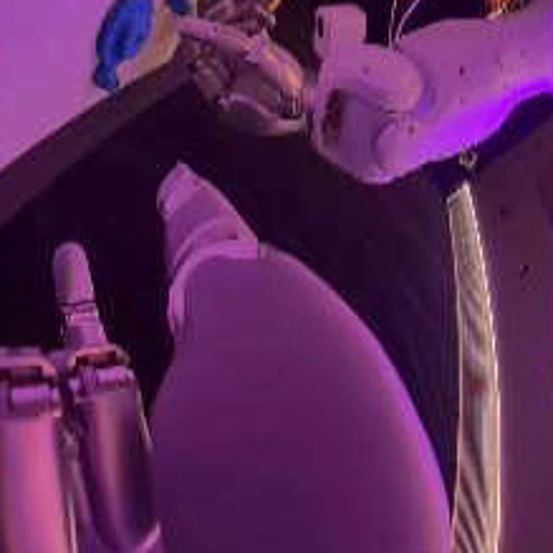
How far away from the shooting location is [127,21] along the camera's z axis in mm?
228

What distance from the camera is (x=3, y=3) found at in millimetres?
112

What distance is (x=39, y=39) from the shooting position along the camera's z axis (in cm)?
15.7

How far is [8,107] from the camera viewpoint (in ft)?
0.550

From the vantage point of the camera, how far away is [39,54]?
0.545ft

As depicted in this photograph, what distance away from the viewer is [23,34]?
0.463 ft

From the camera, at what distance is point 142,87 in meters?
0.404

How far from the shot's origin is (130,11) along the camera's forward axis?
223mm

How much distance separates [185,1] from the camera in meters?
0.295

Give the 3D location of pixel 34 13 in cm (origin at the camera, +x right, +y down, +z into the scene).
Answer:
(-12.4, -12.6, 13.8)
